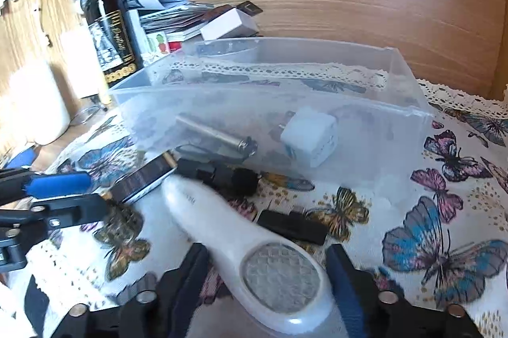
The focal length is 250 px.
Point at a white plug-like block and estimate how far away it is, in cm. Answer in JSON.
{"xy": [310, 136], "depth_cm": 15.2}
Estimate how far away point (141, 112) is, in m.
0.186
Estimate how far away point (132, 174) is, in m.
0.181
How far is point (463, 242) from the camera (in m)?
0.126
